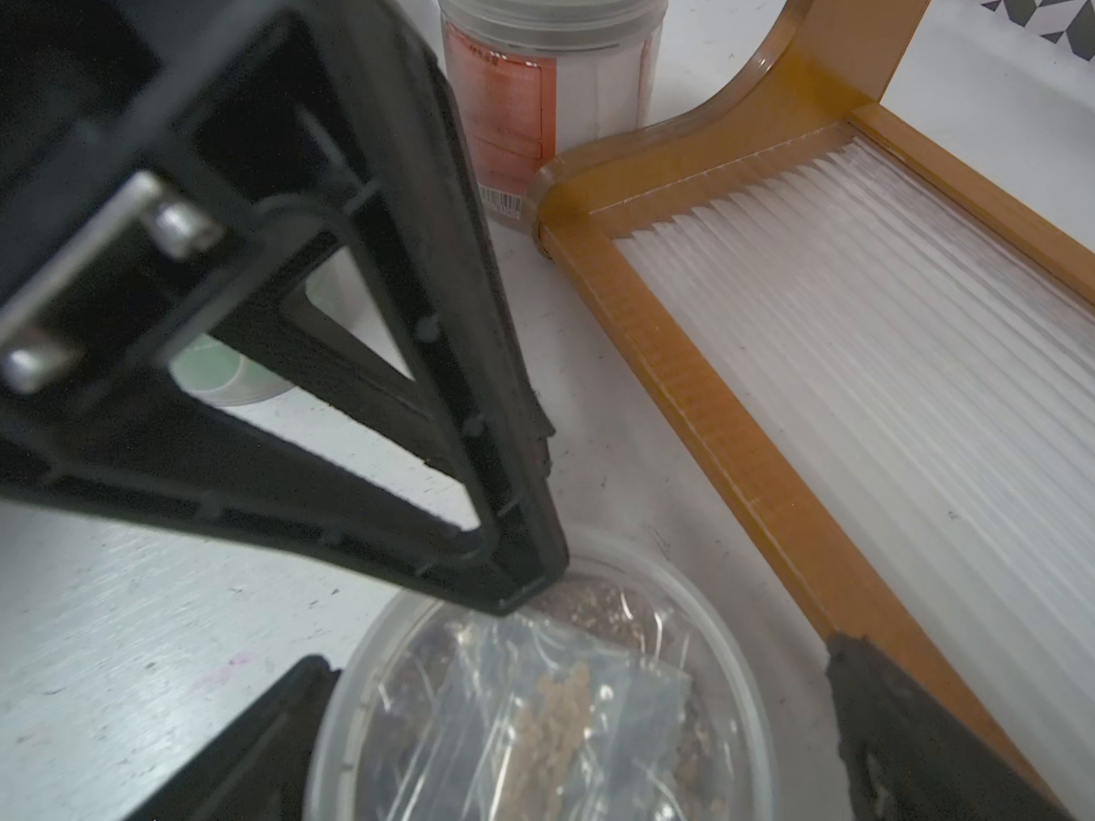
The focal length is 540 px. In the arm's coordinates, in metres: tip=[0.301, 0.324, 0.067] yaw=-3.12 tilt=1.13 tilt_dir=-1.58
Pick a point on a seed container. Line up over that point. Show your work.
Seed container: pixel (539, 728)
Spot straight below the gripper: (568, 667)
Error right in the image ≈ -0.005 m
Error up in the image ≈ -0.009 m
Image right, in the arm's axes = (cos(yaw), sin(yaw)) = (cos(-3.12), sin(-3.12)) = (-1.000, -0.022)
Image up, in the arm's axes = (-sin(yaw), cos(yaw)) = (0.022, -1.000)
Move = error right × image right + error up × image up = -0.005 × (-1.000, -0.022) + (-0.009) × (0.022, -1.000) = (0.005, 0.009) m
Goal = tip + move = (0.301, 0.324) + (0.005, 0.009) = (0.306, 0.333) m
Length of the move = √(0.005² + 0.009²) = 0.010 m
Lined up before the move (within 0.02 m)? 0.010 < 0.02, so yes
